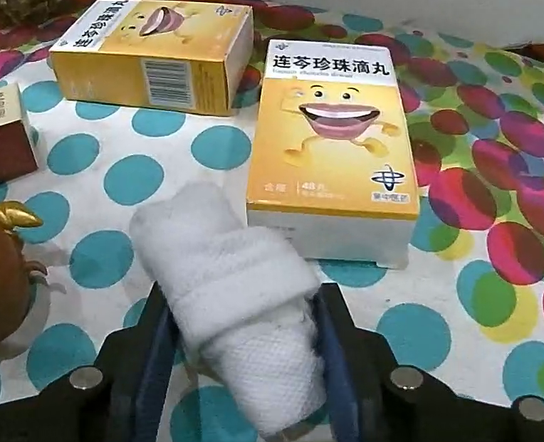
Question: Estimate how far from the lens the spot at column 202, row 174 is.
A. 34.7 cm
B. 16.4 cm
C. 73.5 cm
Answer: B. 16.4 cm

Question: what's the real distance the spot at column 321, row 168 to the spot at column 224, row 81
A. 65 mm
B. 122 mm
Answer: A. 65 mm

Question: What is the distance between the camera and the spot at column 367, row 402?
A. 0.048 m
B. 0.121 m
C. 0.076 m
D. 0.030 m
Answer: C. 0.076 m

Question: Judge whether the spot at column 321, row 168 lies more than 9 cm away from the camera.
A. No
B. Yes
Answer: B. Yes

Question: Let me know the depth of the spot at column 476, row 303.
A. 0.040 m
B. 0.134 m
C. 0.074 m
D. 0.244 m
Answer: B. 0.134 m

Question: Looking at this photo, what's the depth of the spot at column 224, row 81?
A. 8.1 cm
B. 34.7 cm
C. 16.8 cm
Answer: C. 16.8 cm

